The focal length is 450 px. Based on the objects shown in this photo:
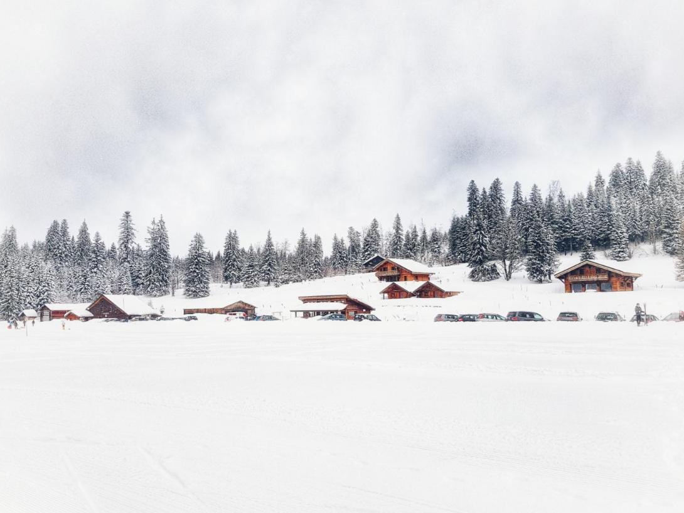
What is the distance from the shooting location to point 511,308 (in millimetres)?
58066

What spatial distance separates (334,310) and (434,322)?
1033 inches

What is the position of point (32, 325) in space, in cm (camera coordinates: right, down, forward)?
(-4632, 1028, 6628)

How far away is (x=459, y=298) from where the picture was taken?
69.3 metres

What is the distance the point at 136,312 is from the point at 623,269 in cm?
7856

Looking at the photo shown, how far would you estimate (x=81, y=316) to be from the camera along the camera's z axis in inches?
3085

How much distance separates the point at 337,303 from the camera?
229 ft

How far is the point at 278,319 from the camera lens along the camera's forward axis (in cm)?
5775

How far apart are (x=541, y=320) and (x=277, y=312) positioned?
1791 inches

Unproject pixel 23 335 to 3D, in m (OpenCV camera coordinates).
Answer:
(-30.81, 7.68, 42.86)

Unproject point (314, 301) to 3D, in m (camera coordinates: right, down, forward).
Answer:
(-4.58, 7.54, 75.55)

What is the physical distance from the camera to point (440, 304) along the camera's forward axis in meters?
66.2

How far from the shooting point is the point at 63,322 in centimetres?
5518

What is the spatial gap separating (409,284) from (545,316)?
30.0 m

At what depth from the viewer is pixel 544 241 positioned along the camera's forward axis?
80.5m

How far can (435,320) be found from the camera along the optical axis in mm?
49262

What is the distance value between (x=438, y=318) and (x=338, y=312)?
23.3 metres

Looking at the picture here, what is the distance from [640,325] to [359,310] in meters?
42.3
